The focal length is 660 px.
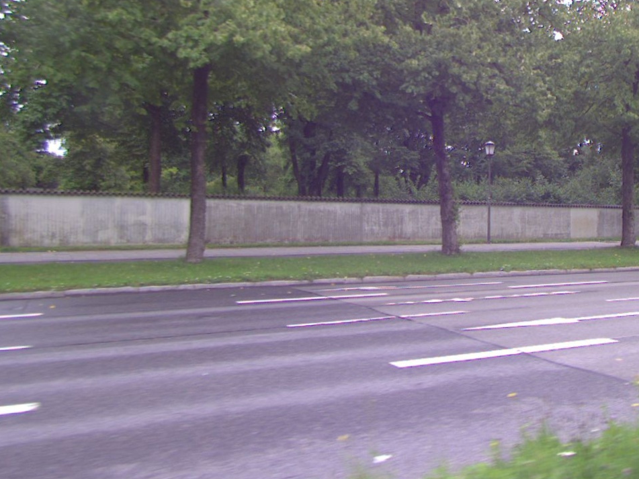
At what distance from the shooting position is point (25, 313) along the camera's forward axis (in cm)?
1073

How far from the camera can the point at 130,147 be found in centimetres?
5338

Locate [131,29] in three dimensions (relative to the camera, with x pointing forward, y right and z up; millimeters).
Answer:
(14466, -3761, 4176)

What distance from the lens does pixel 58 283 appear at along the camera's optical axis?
14268 millimetres

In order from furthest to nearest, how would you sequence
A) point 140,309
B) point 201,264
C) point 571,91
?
point 571,91 > point 201,264 > point 140,309

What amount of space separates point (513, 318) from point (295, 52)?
7.68 metres

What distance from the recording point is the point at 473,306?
1021 centimetres

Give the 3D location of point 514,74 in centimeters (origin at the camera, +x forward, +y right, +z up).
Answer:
(1600, 491, 402)

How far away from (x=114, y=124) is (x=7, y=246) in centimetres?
2447

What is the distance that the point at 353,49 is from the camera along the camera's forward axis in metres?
15.0

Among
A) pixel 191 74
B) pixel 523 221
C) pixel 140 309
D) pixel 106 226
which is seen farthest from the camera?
pixel 523 221

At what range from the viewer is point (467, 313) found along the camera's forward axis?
955 centimetres

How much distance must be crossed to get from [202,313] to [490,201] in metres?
26.1

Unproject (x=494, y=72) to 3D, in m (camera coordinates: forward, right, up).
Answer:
(16.18, 4.43, 4.10)

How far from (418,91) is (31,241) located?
12619 millimetres

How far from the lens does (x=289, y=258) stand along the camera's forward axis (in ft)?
58.8

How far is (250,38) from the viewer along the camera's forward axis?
1324 cm

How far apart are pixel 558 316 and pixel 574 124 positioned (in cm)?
1689

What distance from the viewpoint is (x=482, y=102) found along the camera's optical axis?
22.1m

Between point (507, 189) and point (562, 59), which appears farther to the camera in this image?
point (507, 189)

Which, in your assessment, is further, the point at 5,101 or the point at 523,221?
the point at 523,221

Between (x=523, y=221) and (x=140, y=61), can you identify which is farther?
(x=523, y=221)

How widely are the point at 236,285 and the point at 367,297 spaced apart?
4.19 m
